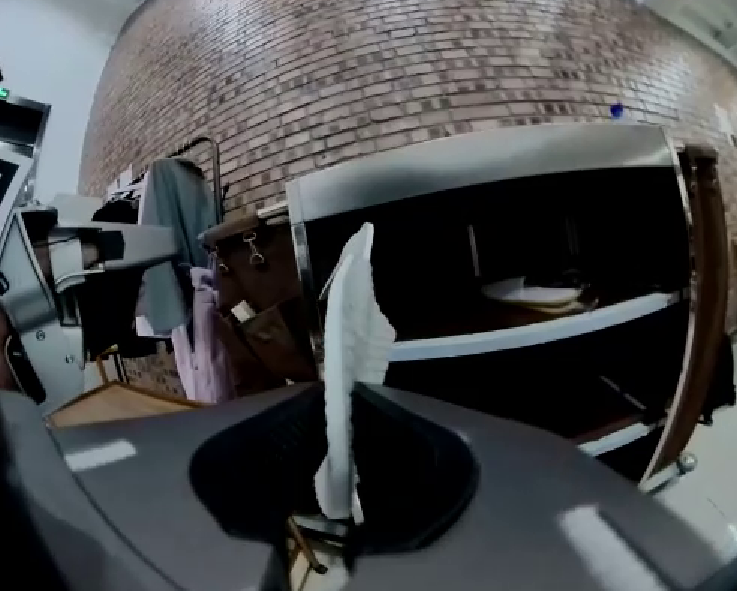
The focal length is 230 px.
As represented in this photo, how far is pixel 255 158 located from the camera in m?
0.80

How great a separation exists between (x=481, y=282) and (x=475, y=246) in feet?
0.38

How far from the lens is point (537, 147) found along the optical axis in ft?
0.82

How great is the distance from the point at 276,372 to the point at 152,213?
53.8 centimetres

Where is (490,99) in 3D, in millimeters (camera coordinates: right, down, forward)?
(495, -728, 635)

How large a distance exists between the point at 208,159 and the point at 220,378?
1.02 m

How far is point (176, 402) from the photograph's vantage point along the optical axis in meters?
0.43

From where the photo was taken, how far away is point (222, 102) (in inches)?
30.00

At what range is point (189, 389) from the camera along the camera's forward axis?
0.63m

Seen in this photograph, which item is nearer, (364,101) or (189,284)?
(189,284)

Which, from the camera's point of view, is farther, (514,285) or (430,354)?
(514,285)

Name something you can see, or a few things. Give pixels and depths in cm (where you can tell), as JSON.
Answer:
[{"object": "shelf", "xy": [538, 324], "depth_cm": 33.5}, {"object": "slipper", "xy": [349, 333]}]

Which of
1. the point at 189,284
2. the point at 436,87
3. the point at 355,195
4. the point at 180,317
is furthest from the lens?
the point at 436,87

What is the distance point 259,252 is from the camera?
0.40m

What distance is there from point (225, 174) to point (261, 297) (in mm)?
814

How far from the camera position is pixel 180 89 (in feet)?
2.52

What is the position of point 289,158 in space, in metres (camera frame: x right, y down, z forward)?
(-0.313, -0.554, 0.778)

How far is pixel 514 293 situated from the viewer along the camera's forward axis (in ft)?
1.55
